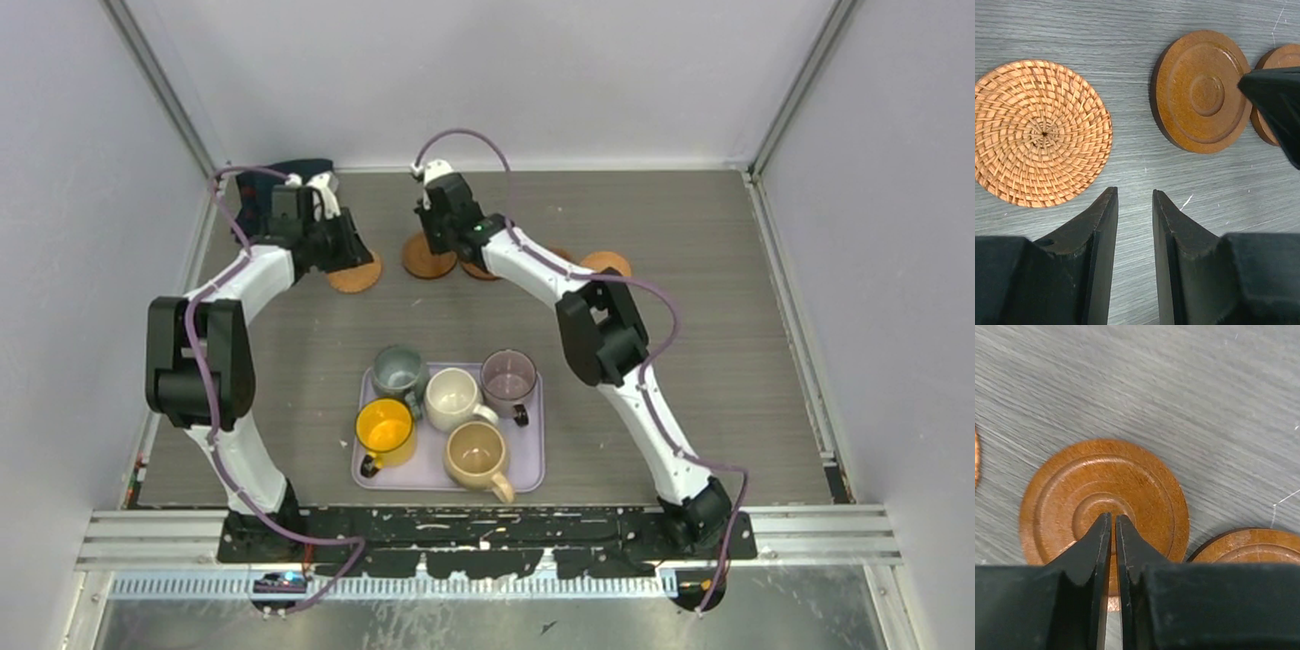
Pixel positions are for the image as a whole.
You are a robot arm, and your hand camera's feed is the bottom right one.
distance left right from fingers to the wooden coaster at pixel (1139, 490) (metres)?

Right: 0.016m

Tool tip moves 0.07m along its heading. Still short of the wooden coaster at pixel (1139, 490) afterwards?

Nope

